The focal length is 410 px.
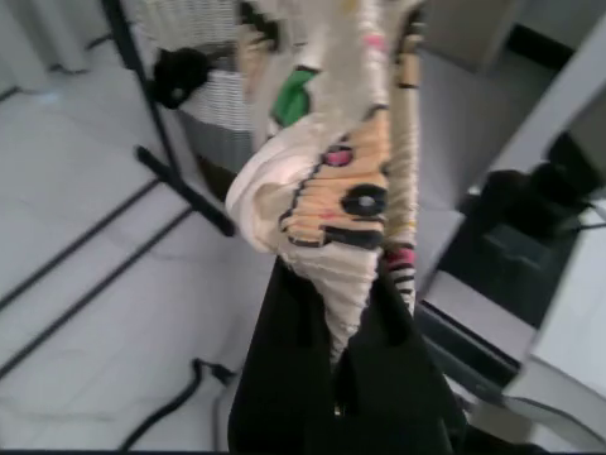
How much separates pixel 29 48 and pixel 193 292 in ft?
3.010

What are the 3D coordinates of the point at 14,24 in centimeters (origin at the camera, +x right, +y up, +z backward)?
(-83.3, 58.6, -114.2)

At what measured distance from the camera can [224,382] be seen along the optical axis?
3.014ft

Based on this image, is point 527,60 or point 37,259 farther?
point 527,60

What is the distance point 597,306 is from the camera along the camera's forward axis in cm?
104.4

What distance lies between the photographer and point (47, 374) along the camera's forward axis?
0.895 metres

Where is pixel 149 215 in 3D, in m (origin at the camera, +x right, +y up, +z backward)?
(-0.422, 0.033, -1.113)

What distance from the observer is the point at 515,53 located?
1.536m

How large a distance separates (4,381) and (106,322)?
0.792ft

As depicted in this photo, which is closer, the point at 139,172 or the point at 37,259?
the point at 37,259

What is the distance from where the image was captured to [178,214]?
1119 millimetres

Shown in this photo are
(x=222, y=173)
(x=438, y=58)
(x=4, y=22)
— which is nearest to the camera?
(x=222, y=173)

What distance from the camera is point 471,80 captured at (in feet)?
4.785

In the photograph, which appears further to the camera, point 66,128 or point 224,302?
point 66,128

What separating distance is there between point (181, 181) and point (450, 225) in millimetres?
750

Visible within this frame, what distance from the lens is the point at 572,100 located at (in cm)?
80.3

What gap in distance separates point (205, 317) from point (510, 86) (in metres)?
1.282

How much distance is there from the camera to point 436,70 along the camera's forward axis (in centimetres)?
147.2

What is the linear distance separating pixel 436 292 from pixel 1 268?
105.8 cm

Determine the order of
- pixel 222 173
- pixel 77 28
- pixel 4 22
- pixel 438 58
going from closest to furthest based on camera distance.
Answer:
pixel 222 173 < pixel 4 22 < pixel 77 28 < pixel 438 58

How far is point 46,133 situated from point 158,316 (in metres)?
0.721

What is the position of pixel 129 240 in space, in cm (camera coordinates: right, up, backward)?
(-46.1, -3.6, -107.2)

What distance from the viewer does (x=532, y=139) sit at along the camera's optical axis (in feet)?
2.967
